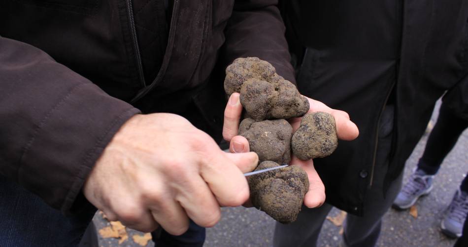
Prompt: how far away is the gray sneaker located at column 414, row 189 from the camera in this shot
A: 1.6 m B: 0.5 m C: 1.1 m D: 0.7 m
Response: A: 1.6 m

